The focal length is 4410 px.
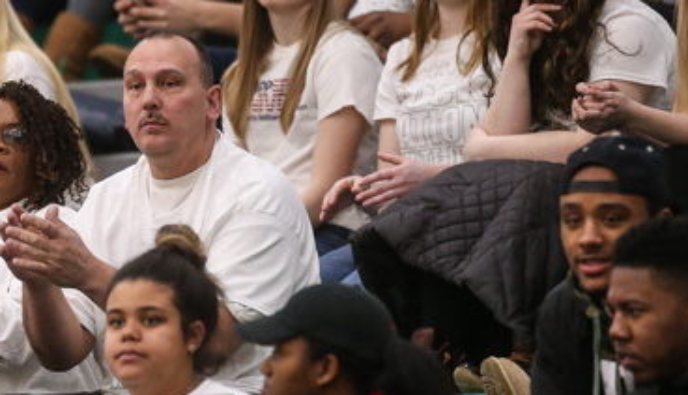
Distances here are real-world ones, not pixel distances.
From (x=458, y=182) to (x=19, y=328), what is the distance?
124 cm

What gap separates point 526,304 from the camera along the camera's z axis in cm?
1100

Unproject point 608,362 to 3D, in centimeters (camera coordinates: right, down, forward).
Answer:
(56, 35, 934)

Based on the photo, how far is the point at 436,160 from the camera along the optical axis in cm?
1288

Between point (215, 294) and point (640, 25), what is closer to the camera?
point (215, 294)

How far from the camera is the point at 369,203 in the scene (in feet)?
39.9

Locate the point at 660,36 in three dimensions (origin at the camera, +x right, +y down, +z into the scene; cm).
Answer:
(88, -45, 1232)

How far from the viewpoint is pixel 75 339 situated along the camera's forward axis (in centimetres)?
1110

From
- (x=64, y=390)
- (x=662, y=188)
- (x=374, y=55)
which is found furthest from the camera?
(x=374, y=55)

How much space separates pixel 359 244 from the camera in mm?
11660

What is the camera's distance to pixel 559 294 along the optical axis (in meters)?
9.50

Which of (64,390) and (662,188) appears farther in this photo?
(64,390)

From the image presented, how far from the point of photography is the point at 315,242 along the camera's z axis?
40.3 feet

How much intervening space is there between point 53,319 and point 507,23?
2.30 meters

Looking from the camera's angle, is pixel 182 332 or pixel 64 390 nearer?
pixel 182 332

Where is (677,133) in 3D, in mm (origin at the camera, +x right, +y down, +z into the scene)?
(851, -162, 11279)

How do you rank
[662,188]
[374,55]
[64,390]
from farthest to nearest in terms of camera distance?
[374,55], [64,390], [662,188]

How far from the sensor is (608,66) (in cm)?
1221

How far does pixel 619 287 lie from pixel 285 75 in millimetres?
5372

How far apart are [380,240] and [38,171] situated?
963mm

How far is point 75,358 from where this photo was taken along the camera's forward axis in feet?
36.6

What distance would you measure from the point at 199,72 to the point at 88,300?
0.65 m

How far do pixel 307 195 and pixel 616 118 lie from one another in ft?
8.03
